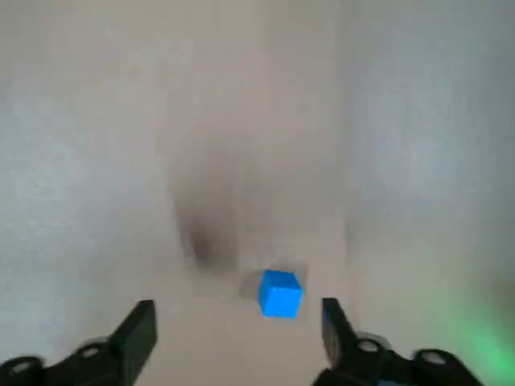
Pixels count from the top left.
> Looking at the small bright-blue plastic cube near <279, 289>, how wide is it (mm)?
27mm
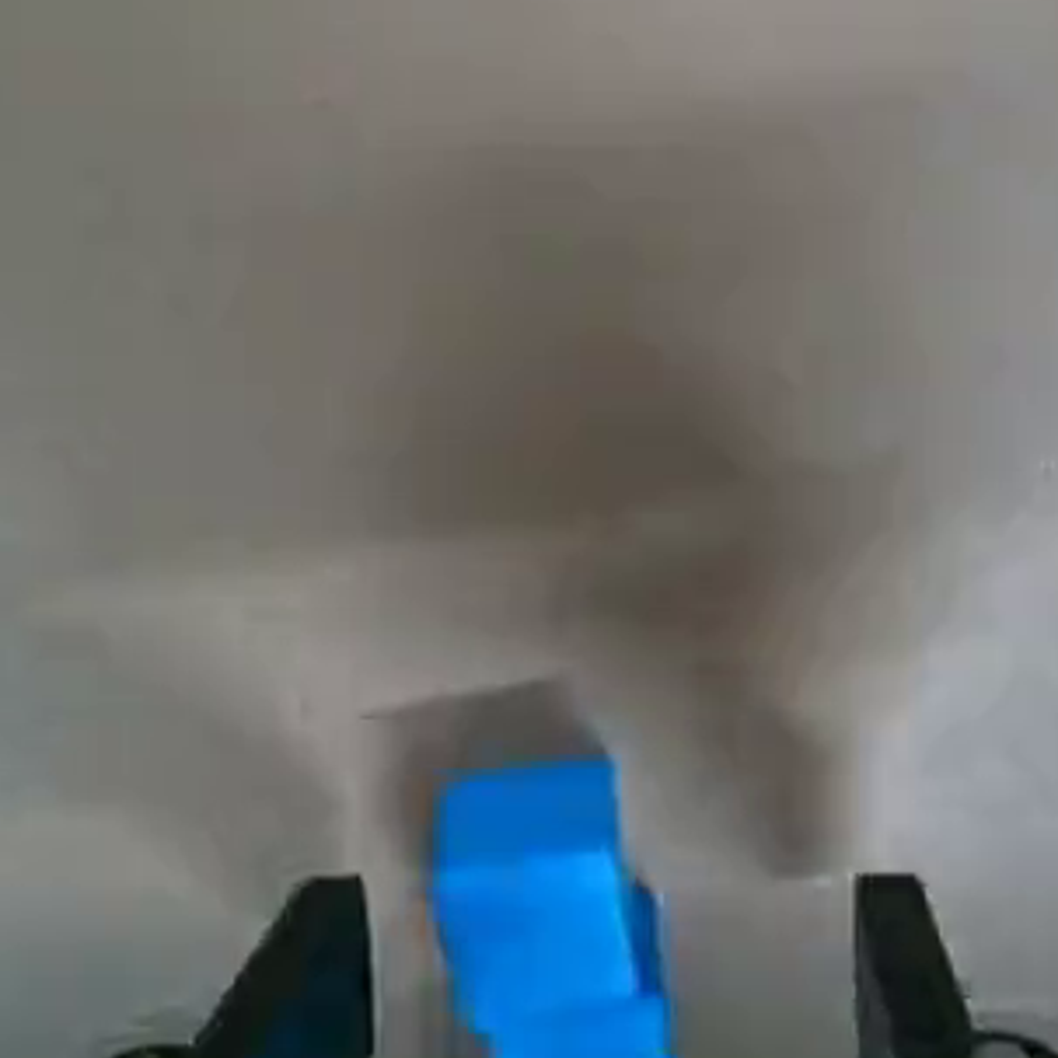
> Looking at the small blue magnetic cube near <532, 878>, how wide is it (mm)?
19mm
